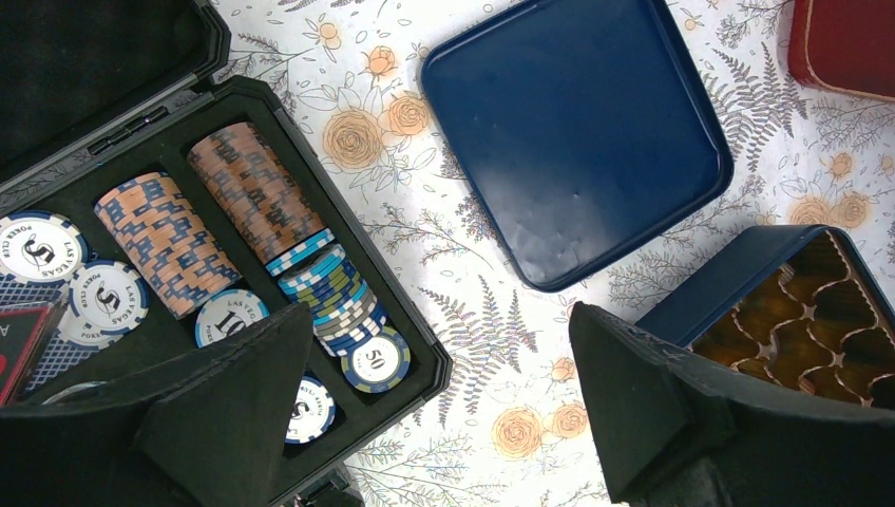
### Which lateral side of the blue lid, as seen in the photo, are the fingertips on?
left

### Are the jaws located right of the poker chip case at (129, 102) in this frame? Return a boolean.
true

### In the direction the gripper is pointing, would moving 20 centimetres leave the fingertips short of the poker chip case at (129, 102)? Return a boolean.
false

